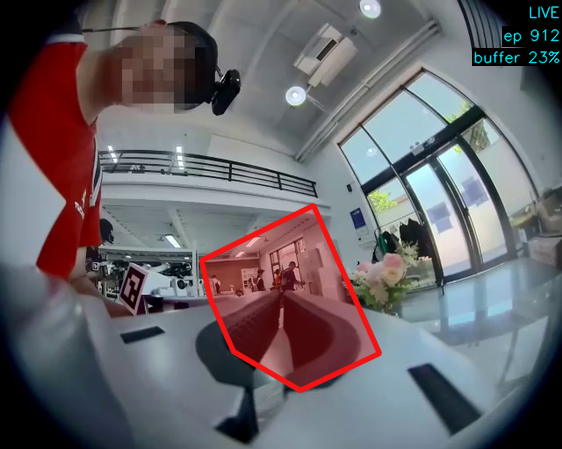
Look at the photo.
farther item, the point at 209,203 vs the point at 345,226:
the point at 345,226
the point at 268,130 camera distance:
4.0 meters
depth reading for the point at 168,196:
1.8 meters
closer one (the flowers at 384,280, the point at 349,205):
the flowers at 384,280
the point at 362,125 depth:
2.9 meters
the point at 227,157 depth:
3.1 meters
